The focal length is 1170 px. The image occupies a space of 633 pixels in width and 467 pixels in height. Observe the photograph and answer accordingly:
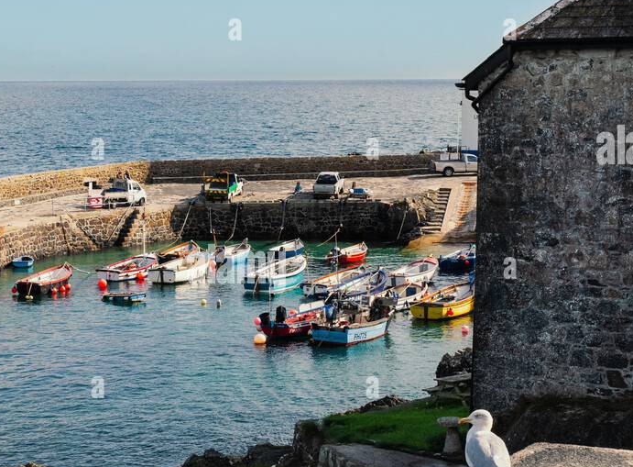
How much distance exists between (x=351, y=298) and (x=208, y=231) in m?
24.2

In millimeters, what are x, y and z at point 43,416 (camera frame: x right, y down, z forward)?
(-8356, 5571, 35186)

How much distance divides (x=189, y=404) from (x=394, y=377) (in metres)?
7.65

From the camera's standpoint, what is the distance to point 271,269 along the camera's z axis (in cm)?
5575

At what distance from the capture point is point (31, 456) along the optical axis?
31482 millimetres

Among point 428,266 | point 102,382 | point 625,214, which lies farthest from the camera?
point 428,266

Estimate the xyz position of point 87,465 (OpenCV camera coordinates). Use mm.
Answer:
(-6135, 6209, 30806)

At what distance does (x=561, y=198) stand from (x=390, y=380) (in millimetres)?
22418

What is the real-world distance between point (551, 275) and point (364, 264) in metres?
43.6

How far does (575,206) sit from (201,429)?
18.3 m

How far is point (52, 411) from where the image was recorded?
117 ft

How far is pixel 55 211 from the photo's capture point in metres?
69.5

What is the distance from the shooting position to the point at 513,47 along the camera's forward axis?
18.2m

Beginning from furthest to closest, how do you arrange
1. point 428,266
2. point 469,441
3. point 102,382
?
point 428,266, point 102,382, point 469,441

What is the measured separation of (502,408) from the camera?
749 inches

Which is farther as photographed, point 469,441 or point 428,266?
point 428,266

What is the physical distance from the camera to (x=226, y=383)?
128ft

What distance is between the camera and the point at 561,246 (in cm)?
1836

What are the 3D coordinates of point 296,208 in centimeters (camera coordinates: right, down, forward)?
(-123, -148, 7097)

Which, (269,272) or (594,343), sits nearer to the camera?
(594,343)

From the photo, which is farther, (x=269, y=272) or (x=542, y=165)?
(x=269, y=272)

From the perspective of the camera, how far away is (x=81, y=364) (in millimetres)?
41639

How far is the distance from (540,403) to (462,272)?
125 ft
